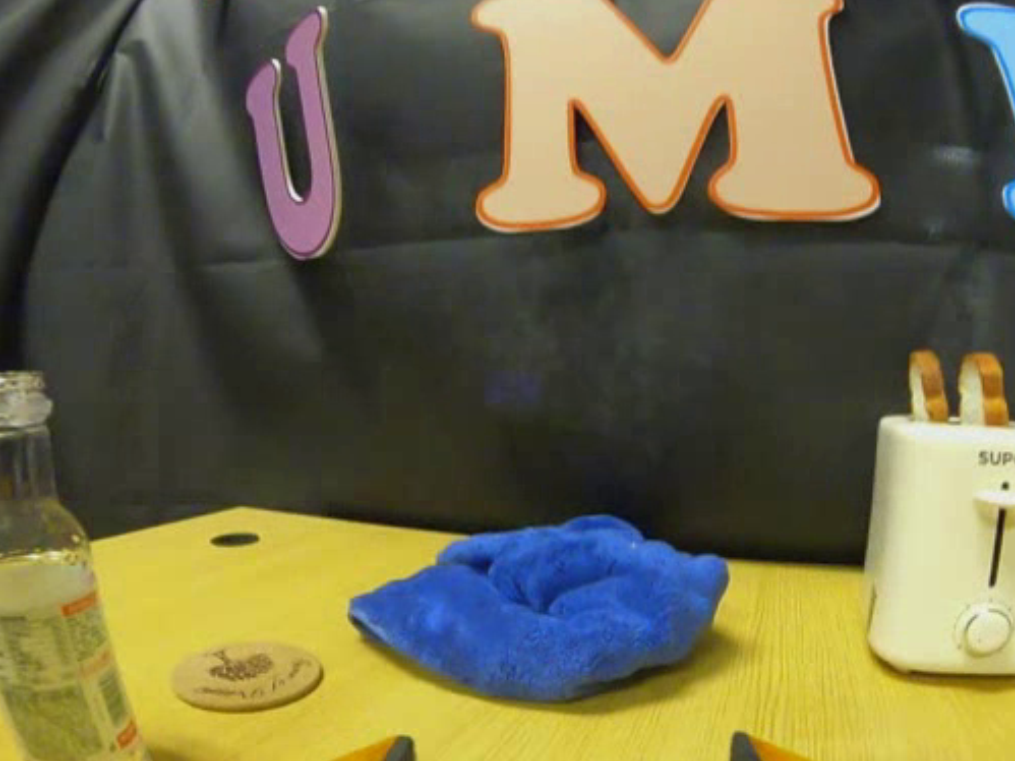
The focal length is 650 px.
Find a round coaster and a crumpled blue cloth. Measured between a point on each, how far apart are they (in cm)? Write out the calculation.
Round coaster: at (247, 676), depth ≈ 33.7 cm
Crumpled blue cloth: at (548, 603), depth ≈ 41.2 cm
Difference in the image plane ≈ 18.3 cm
Depth difference = 41.2 − 33.7 = 7.5 cm
Distance = √(difference in the image plane² + depth difference²) = √(18.3² + 7.5²) = 19.8 cm
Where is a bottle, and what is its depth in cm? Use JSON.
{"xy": [41, 595], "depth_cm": 17.6}
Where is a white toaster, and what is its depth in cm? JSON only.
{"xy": [975, 544], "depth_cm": 34.4}
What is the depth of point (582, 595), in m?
0.392
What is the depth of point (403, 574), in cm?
58.3
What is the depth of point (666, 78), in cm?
53.7
